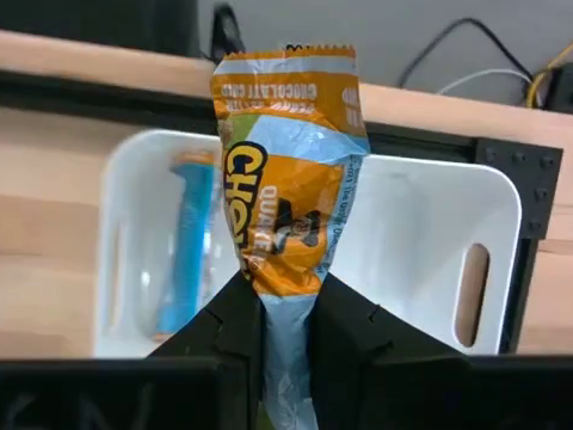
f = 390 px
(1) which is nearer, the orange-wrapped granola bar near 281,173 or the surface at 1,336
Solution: The orange-wrapped granola bar near 281,173
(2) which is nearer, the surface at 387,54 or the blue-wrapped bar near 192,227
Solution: The blue-wrapped bar near 192,227
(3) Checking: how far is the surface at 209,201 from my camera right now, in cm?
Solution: 20.0 cm
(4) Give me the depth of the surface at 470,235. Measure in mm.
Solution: 229 mm
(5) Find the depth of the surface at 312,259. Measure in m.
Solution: 0.084 m
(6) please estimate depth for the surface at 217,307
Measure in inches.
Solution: 2.9 in
